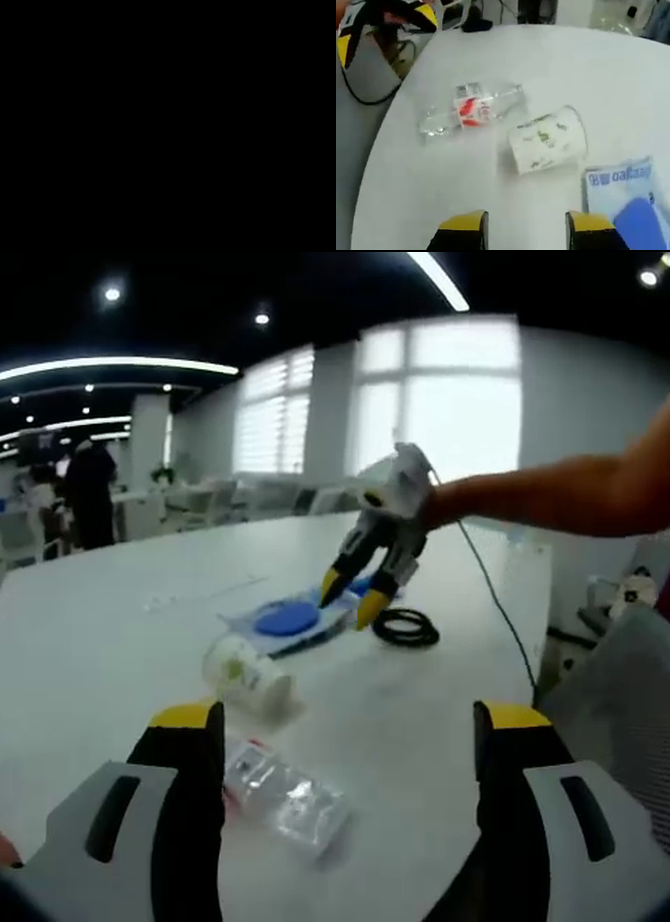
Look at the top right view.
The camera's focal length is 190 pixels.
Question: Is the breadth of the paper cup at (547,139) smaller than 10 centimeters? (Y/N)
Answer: Y.

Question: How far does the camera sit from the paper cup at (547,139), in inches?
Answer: The paper cup at (547,139) sits about 7.8 inches away.

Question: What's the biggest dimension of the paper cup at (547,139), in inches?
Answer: Best guess, 3.1 inches.

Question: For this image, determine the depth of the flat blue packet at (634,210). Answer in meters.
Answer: Roughly 0.185 meters from the viewpoint.

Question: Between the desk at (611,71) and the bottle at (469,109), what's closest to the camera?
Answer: Looks like the bottle.

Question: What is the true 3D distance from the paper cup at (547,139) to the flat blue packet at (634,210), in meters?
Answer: ~0.137 meters

